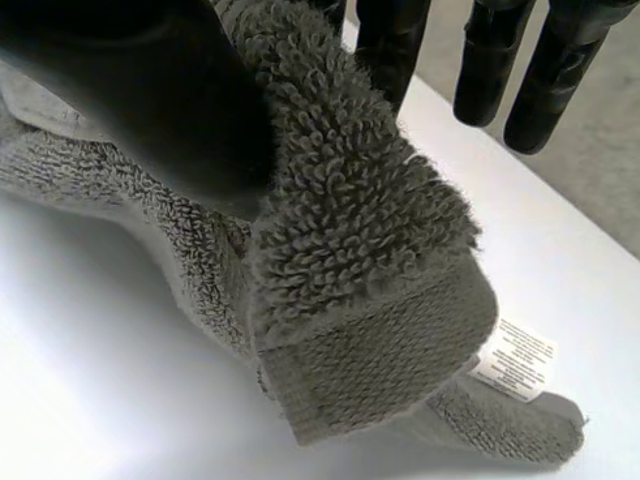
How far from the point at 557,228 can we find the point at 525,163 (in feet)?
0.436

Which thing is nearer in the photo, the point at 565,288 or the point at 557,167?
the point at 565,288

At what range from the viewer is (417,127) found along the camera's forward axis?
0.681m

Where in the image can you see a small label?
[518, 358]

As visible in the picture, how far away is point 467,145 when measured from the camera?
2.270 ft

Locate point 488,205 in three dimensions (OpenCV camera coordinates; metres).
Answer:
(0.197, -0.040, 0.601)

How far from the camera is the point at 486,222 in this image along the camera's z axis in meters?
0.575

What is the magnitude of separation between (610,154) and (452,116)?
0.700 ft

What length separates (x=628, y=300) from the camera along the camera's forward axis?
1.820 ft

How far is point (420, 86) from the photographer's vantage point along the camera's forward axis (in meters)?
0.782

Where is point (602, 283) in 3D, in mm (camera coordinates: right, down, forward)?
(313, 48, 560)

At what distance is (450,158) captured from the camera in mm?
652

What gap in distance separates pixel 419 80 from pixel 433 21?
0.085 meters

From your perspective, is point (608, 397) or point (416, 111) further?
point (416, 111)

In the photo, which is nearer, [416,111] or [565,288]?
[565,288]

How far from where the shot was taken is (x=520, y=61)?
0.693 meters

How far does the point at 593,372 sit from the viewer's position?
0.453 meters

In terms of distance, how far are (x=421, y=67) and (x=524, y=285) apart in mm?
428
